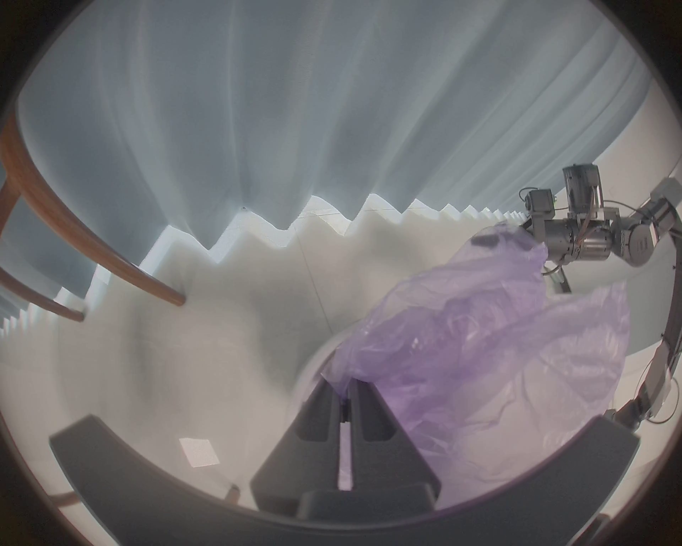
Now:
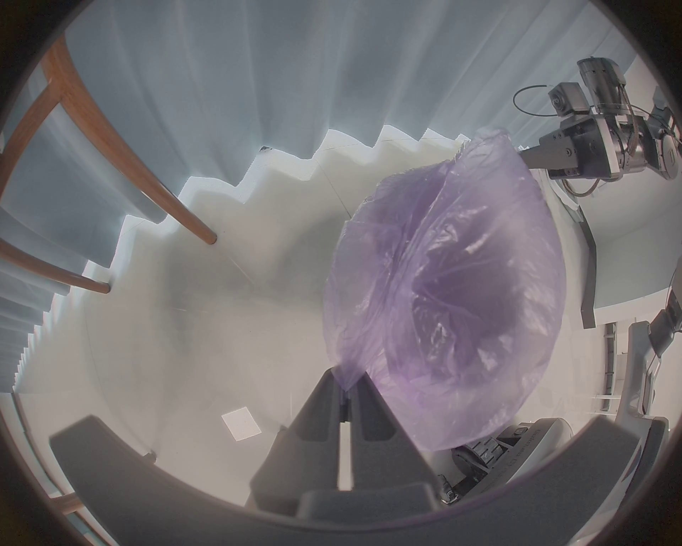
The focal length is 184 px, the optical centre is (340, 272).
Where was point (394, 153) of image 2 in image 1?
[375, 224]
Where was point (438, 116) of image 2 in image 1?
[427, 188]
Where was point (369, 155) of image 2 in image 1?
[349, 226]
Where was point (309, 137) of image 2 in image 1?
[285, 211]
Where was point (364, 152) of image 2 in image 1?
[344, 223]
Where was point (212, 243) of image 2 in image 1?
[180, 304]
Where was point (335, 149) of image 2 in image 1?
[317, 215]
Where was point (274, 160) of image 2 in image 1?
[251, 224]
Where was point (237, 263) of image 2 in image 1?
[201, 329]
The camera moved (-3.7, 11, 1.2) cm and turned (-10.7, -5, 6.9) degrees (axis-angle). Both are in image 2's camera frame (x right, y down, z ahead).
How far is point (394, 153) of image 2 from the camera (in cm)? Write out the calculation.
In image 1: (375, 224)
Lens distortion: too large to triangulate
Depth by eye: about 52.4 cm
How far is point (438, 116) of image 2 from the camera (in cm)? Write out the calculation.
In image 1: (427, 188)
Lens distortion: too large to triangulate
Depth by eye: about 49.3 cm
